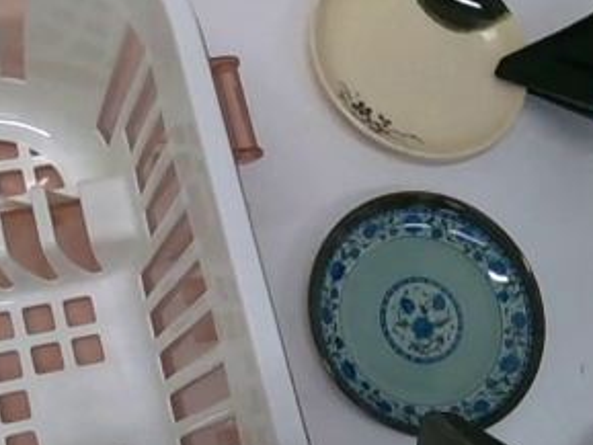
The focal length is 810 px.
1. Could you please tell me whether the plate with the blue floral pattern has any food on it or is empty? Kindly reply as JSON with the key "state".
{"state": "empty"}
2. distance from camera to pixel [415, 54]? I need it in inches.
22 inches
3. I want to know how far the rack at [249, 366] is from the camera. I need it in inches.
12 inches
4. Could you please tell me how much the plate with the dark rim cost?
Can't tell from the photo
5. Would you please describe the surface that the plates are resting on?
A plain white surface
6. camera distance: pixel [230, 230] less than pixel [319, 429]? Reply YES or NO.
YES
